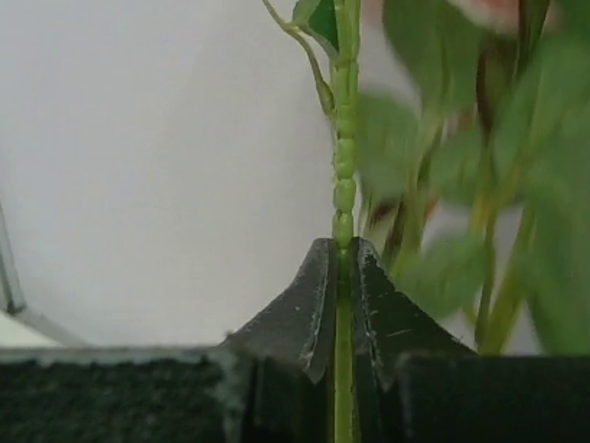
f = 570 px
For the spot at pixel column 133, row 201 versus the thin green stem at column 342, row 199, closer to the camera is the thin green stem at column 342, row 199.
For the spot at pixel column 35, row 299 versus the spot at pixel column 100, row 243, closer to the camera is the spot at pixel column 100, row 243.
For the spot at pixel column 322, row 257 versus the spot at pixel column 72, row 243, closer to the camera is the spot at pixel column 322, row 257.
